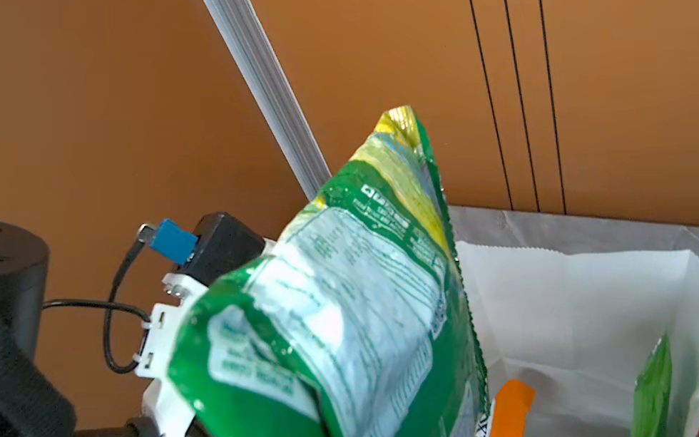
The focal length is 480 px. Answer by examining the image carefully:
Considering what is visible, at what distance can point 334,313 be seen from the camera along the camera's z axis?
3.61 inches

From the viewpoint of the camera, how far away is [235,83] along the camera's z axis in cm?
72.4

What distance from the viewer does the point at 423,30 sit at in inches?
23.13

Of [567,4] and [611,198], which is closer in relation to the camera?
[567,4]

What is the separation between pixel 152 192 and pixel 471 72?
1.428 ft

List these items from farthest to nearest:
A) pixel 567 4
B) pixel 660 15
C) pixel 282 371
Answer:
pixel 567 4 > pixel 660 15 > pixel 282 371

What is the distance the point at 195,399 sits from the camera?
0.07m

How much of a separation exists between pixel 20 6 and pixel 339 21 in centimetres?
36.1

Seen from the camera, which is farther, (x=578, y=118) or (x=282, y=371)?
(x=578, y=118)

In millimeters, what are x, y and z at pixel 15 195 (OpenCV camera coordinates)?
(-358, -23, 511)

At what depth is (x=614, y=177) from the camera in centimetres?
59.3

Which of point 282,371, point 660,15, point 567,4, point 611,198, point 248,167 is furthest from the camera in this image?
point 248,167

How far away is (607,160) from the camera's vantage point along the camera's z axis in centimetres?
58.3

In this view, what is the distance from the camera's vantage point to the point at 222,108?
70.8 centimetres

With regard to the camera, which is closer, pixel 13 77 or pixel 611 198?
pixel 13 77

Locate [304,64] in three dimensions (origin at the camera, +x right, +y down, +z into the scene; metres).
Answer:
(-0.068, -0.216, 0.719)

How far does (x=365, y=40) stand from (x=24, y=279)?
22.19 inches

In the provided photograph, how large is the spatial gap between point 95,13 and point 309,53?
0.28 m

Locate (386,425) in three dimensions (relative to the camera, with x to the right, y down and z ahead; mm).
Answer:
(7, 39, 98)

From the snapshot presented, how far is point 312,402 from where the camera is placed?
8.1 cm

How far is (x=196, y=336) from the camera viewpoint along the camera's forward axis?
7.2 cm

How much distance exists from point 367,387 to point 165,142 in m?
0.62

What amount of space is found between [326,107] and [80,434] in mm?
624
